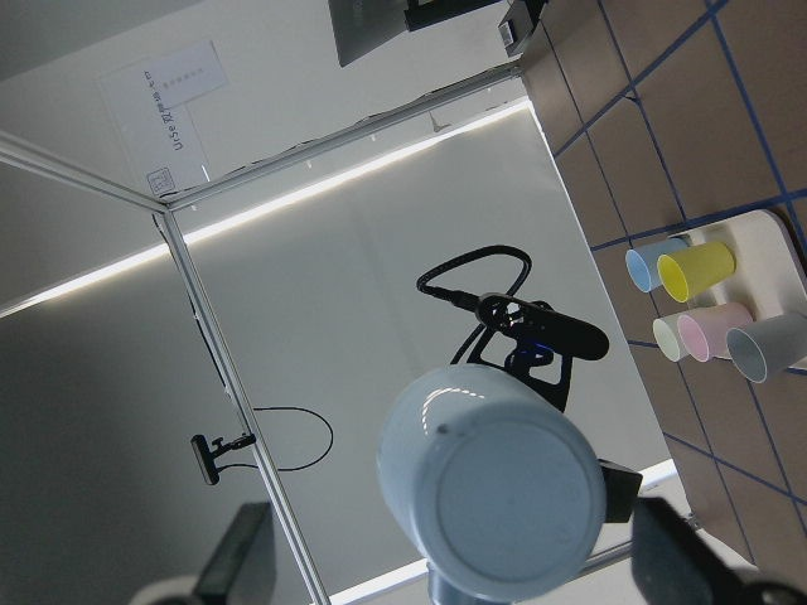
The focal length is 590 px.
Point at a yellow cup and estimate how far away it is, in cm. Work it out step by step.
Position in the image: (690, 270)
Edge pixels: (687, 248), (707, 287)
Size in the image = sqrt((707 - 687)^2 + (287 - 248)^2) = 44 px
True size ≈ 6.4 cm
Depth = focal length * true size / size in the image = 590 * 6.4 / 44 = 85.8 cm
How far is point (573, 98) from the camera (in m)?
1.180
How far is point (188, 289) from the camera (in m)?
1.419
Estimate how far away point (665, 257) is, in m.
0.878
